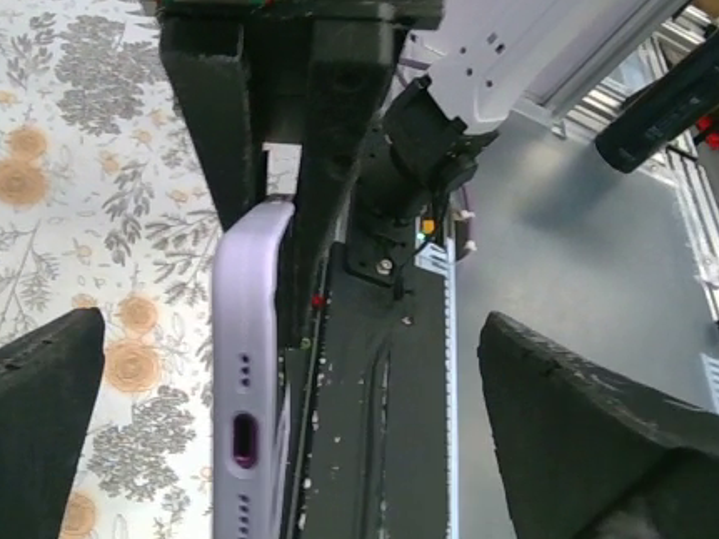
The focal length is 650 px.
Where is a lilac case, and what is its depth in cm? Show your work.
Position in the image: (249, 419)
Edges: (215, 393), (278, 395)
Apparent span = sqrt((278 - 215)^2 + (395 - 393)^2) = 63 px
Physical span ≈ 1.2 cm
Distance from the camera = focal length * physical span / apparent span = 650 * 1.2 / 63 = 12.4 cm
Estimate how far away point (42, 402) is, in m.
0.114
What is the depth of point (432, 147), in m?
0.536
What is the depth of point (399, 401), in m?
0.534
